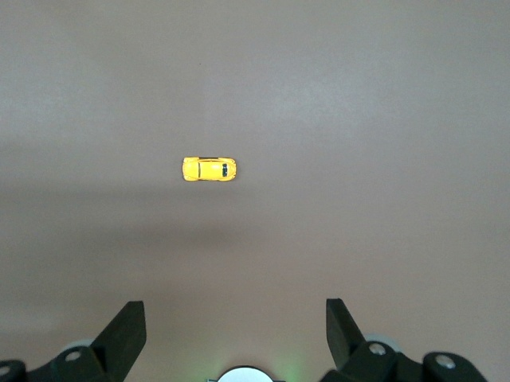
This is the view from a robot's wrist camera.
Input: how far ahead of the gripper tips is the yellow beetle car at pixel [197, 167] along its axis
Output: 43.2 cm.
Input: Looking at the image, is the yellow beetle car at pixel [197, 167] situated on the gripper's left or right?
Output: Left.
